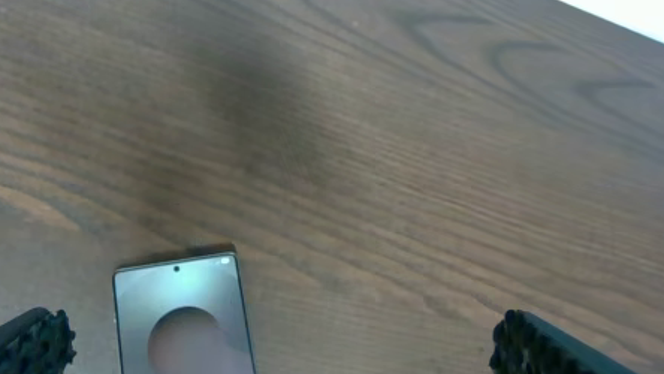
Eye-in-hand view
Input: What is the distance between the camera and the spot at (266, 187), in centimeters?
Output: 34.1
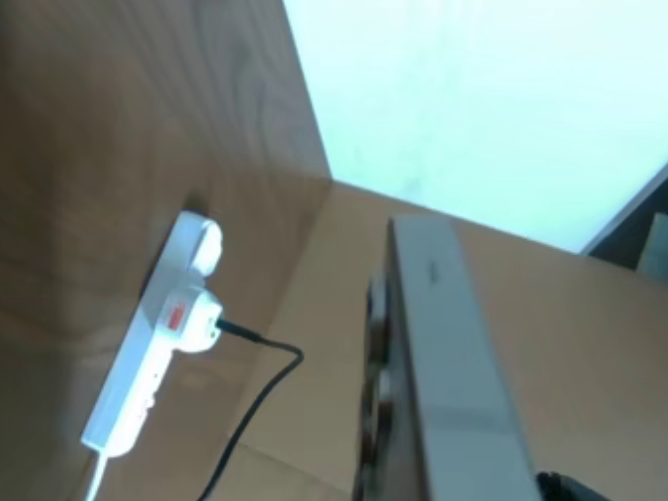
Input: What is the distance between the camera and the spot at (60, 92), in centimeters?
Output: 33.3
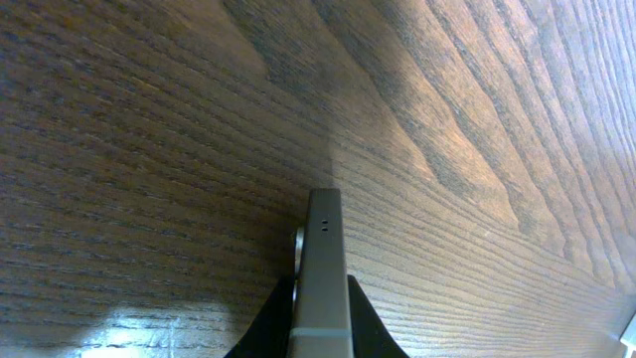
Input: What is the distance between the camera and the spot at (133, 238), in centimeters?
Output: 7.2
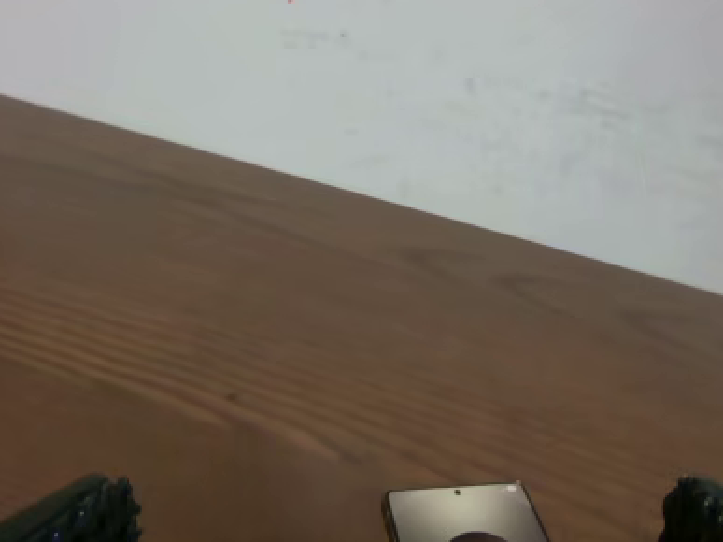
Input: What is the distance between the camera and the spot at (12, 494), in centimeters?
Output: 26.8
